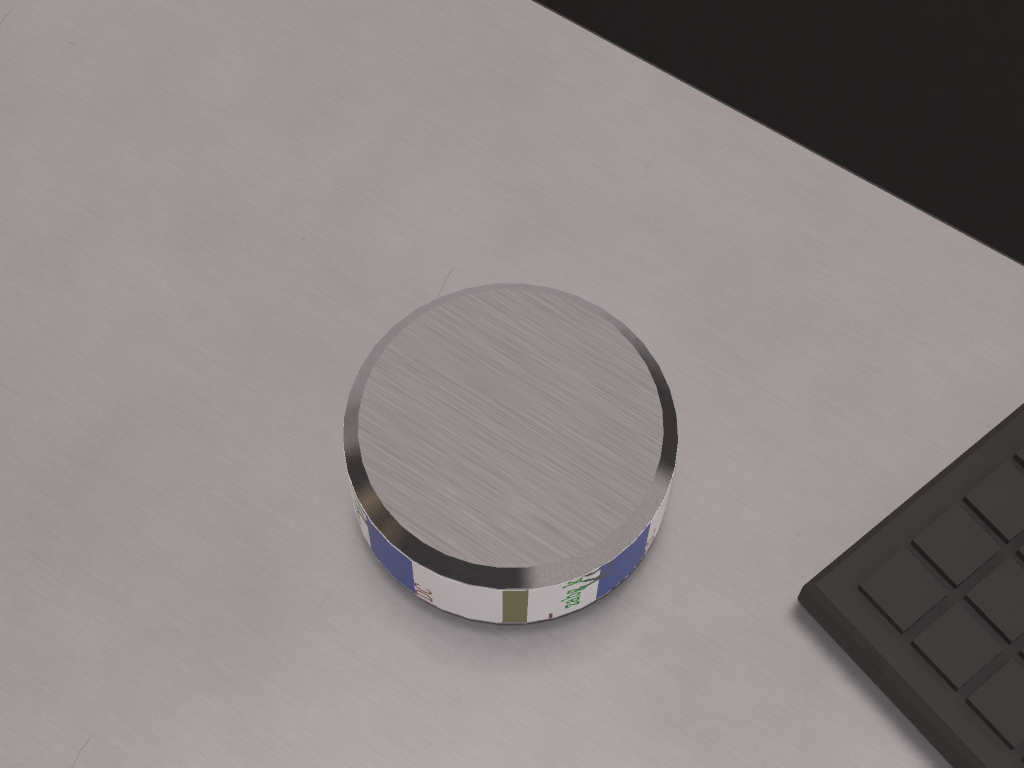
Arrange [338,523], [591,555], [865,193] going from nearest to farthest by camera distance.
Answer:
1. [591,555]
2. [338,523]
3. [865,193]

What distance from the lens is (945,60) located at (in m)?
0.93

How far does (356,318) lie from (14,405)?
0.316 feet

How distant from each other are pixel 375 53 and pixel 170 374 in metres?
0.12

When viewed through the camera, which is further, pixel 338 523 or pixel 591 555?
pixel 338 523

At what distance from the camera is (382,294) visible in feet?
1.69

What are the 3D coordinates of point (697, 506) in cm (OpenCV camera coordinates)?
(5.0, 3.3, 48.7)

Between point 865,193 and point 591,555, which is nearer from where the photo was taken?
point 591,555

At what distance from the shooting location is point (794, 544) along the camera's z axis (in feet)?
1.58

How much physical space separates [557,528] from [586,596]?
0.03 meters

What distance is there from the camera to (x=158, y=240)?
521mm

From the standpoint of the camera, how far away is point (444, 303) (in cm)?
47.3

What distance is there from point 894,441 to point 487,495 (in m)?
0.12

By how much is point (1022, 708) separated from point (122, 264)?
271mm

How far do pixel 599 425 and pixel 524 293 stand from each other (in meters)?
0.04

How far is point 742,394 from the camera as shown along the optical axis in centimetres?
50.2

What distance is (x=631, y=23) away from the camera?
105.9cm

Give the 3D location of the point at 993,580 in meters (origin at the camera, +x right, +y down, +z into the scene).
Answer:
(0.122, 0.050, 0.461)

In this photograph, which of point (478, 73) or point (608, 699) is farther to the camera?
point (478, 73)

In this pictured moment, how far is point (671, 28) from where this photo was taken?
104.0 cm

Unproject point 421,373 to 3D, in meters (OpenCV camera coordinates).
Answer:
(-0.023, -0.003, 0.465)

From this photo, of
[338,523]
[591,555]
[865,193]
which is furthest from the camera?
[865,193]

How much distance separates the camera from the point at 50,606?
1.553ft
